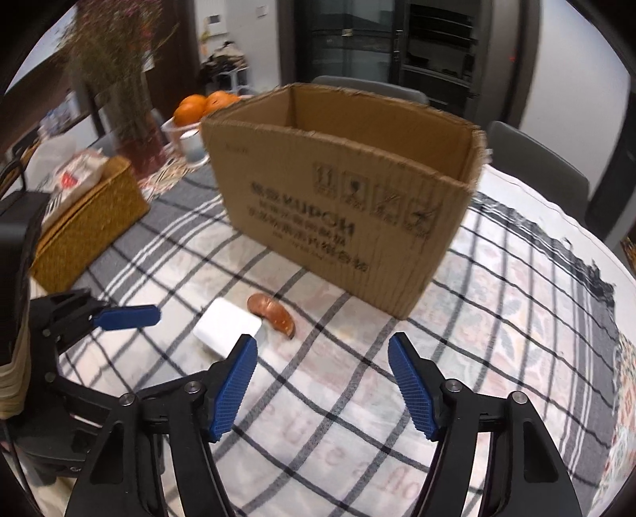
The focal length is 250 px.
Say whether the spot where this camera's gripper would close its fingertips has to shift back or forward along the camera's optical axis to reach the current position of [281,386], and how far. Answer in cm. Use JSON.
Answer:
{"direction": "forward", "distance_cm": 5.5}

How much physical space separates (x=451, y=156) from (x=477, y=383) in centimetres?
22.5

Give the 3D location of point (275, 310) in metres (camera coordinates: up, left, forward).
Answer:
(-0.033, 0.041, 0.215)

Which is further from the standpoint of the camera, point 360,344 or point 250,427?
point 360,344

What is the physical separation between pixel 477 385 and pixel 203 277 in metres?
0.301

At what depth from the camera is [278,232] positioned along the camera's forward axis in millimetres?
231

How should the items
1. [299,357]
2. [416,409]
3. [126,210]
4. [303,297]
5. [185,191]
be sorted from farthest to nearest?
1. [185,191]
2. [126,210]
3. [303,297]
4. [299,357]
5. [416,409]

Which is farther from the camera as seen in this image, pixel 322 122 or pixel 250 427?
pixel 322 122

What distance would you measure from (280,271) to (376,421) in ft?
0.564

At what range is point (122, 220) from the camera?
28.9 centimetres

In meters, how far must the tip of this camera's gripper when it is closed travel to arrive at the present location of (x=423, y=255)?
0.081

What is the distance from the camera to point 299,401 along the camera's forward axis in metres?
0.177

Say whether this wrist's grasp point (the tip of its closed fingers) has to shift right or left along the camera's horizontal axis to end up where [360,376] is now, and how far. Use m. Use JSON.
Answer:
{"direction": "right", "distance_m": 0.031}

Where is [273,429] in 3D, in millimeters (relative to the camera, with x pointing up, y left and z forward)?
(-122, 38, 162)

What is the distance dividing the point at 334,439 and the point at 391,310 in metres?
0.122

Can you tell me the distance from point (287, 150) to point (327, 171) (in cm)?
3.2

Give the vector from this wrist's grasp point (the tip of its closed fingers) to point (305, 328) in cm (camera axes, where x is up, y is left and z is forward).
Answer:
(-1.2, 1.6, 8.7)

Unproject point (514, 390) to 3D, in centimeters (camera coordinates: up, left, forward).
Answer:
(-11.5, -19.1, 16.5)

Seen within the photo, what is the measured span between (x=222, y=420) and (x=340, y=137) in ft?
0.990

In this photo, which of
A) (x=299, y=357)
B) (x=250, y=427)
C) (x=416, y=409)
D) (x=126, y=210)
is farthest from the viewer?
(x=126, y=210)

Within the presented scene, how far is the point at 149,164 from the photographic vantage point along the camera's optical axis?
41.2cm

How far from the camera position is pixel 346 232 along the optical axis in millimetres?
174

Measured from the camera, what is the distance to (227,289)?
24.1 cm

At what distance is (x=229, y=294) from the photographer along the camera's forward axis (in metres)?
0.238

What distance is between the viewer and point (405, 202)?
12.6cm

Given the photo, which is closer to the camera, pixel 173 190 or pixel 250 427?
pixel 250 427

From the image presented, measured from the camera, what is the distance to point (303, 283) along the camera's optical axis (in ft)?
0.805
